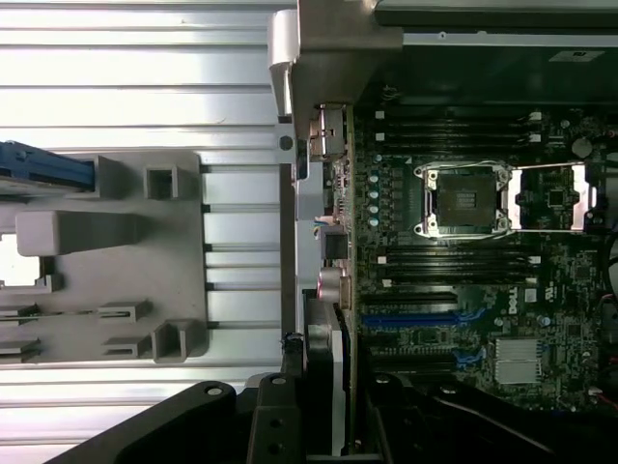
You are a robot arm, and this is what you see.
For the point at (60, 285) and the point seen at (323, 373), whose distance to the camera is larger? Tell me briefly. Looks like the point at (60, 285).
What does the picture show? A black gripper is above an open computer with its circuit board exposed, beside a grey holder on a ribbed metallic surface.
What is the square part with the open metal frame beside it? A processor socket
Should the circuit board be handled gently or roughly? Gently
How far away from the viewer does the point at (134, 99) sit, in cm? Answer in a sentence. It's 37.7 centimetres away.
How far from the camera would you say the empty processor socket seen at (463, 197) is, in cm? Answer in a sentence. I'd estimate 36.6 centimetres.
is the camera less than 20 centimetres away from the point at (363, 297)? No
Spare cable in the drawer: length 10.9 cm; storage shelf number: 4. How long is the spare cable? 10.9 cm
